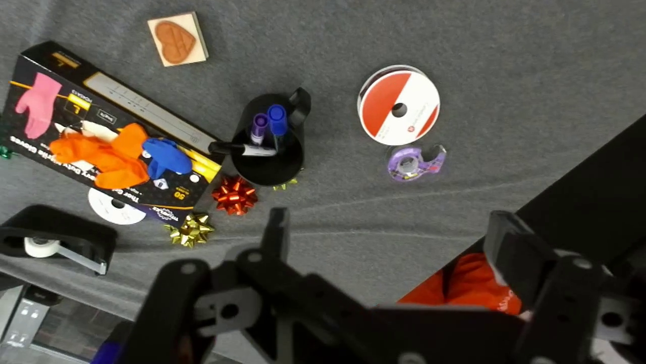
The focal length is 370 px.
Q1. Which of these is closer to the viewer: the point at 372,213 or the cup at 267,169?
A1. The cup at 267,169

Q2. Give me the range from the camera to the red-and-white roll at 399,106.
A2. 471mm

Q3. In this picture, how far from the camera is the point at 607,170?
A3. 896mm

Q4. How far into the scene is the purple tape dispenser at 409,164, counting from the camera?
A4. 519mm

